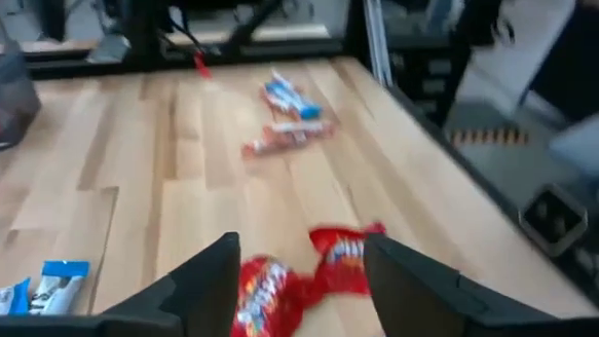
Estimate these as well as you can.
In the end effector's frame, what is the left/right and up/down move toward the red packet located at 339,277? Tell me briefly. It's 4.0 cm to the right and 9.5 cm down.
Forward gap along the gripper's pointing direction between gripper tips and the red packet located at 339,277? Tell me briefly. It's 11.7 cm.
